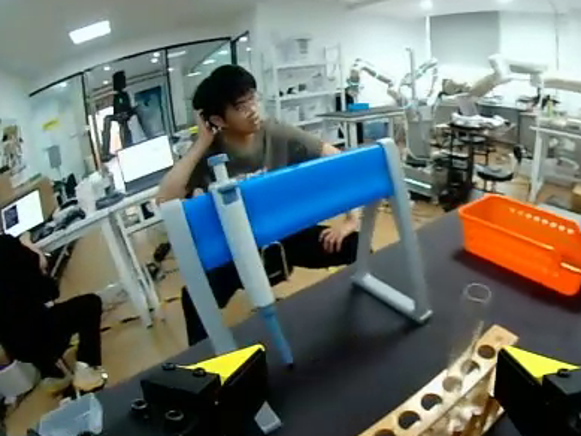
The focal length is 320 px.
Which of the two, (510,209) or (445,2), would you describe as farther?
(445,2)

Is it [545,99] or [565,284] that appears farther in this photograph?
[545,99]

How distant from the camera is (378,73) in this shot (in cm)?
260.6

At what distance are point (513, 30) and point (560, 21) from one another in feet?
3.04

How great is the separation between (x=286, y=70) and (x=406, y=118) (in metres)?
2.41

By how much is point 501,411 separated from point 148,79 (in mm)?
6167

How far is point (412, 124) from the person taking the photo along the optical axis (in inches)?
109.52

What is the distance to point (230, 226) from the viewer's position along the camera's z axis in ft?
0.94

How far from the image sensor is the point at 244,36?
4.81m

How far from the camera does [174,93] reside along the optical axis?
5.25m

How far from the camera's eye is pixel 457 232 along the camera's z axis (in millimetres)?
667

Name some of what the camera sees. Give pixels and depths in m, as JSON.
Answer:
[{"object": "pipette", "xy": [247, 256], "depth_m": 0.289}]

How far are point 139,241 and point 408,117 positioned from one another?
2.97m

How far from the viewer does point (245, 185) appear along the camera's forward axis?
32.4 cm

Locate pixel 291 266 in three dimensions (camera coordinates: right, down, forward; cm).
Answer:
(0.4, 21.2, 138.9)

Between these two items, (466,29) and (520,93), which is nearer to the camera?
(520,93)

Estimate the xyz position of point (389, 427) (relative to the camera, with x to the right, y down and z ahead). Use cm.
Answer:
(7.6, 18.7, 22.7)

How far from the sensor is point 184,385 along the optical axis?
72mm
